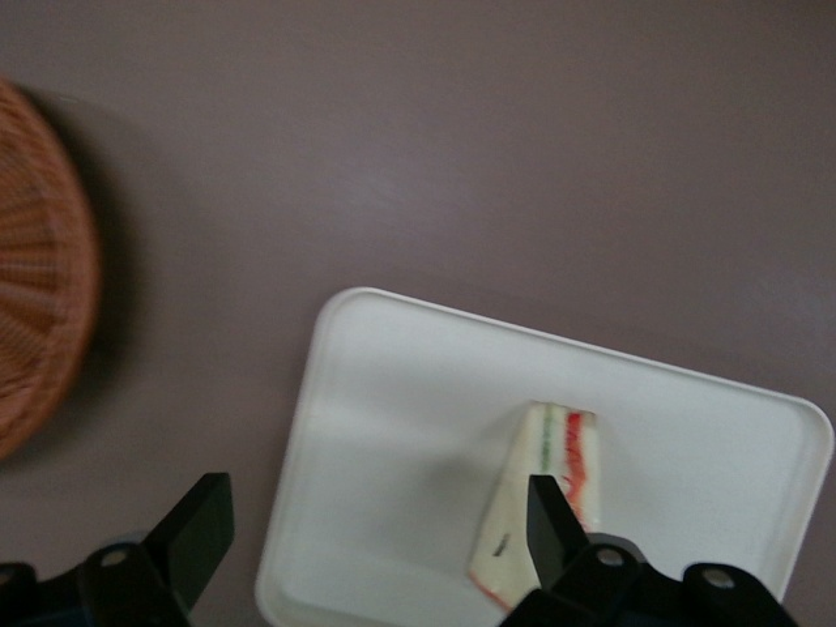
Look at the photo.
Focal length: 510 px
Operator: For alignment with the tray seen at (419, 388), what lateral step should the arm take, in mm?
Robot: 12 mm right
Operator: Q: in the tool frame, how should the end effector translate to align with the basket seen at (47, 241), in mm?
Robot: 242 mm left / 75 mm up
Operator: Approach-axis distance from fingertips to the tray seen at (419, 388), please. (in mm)
Robot: 201 mm
Operator: Robot, how far forward along the gripper's axis is the basket seen at (47, 241) from your fingertips, in mm?
Robot: 197 mm
